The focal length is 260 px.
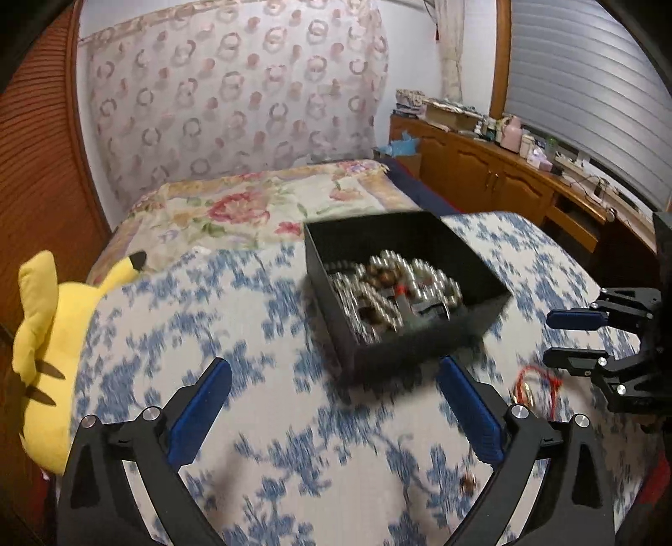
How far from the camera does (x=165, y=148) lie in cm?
137.6

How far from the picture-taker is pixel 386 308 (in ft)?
0.626

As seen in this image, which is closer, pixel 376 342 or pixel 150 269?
pixel 376 342

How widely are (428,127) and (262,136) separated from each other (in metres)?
1.219

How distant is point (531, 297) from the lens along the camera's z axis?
23.4cm

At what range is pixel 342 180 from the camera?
1141mm

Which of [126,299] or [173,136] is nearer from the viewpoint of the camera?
[126,299]

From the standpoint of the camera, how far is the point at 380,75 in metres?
1.539

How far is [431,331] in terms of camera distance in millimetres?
141

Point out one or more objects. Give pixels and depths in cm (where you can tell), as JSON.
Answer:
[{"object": "floral bedspread", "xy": [261, 210], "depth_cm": 92.3}, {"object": "wooden cabinet", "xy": [503, 177], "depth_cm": 112.8}, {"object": "black open box", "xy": [424, 234], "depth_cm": 24.8}, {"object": "red cord bracelet", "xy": [542, 379]}, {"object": "yellow plush toy", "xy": [46, 347]}]

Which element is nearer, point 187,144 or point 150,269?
point 150,269

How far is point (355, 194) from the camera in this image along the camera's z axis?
103.2cm

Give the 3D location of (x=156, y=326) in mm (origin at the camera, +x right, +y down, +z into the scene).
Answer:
(-166, 38, 195)

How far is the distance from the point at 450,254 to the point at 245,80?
192.2 centimetres

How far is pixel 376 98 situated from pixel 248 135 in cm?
105.9

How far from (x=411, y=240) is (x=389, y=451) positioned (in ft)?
0.641

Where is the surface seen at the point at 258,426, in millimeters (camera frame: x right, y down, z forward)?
(-50, 91, 144)

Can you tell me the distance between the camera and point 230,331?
0.650 ft
